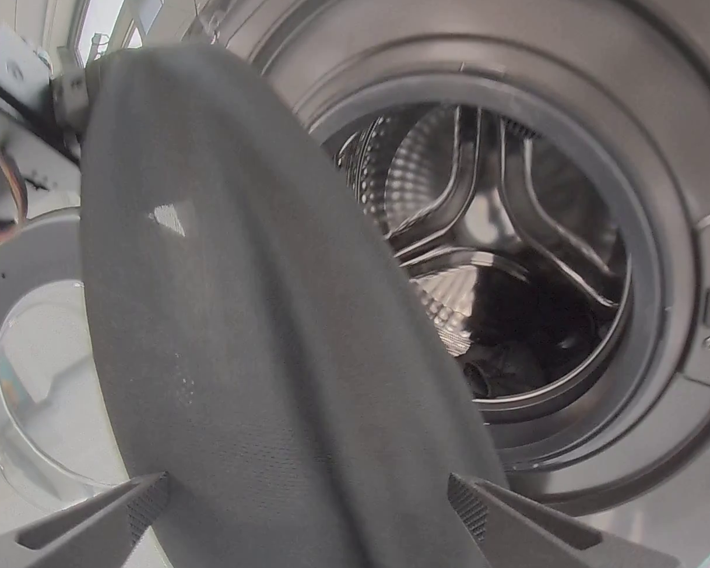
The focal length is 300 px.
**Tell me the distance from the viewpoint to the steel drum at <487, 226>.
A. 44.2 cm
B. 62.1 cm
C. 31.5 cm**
A.

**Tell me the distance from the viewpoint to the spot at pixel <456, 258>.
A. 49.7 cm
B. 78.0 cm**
A.

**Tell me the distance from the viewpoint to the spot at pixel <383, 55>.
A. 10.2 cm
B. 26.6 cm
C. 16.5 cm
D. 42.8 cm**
C.

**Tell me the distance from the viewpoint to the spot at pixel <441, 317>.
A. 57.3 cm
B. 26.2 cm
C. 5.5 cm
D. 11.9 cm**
A.

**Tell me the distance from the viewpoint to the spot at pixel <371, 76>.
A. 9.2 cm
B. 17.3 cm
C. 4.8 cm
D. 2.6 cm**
B.

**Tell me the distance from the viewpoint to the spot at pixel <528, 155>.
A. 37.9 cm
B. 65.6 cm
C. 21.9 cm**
A.

